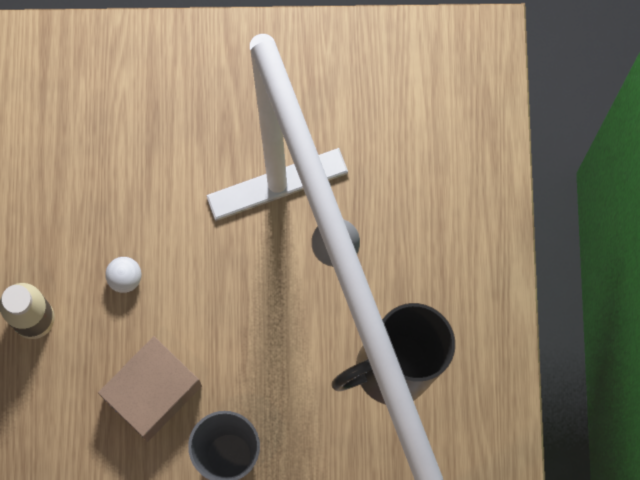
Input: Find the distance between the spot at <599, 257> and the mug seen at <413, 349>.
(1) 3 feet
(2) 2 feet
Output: 1
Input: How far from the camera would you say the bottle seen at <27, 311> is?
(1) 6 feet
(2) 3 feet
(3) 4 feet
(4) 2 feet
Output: 1
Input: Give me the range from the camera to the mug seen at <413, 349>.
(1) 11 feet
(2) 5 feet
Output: 2
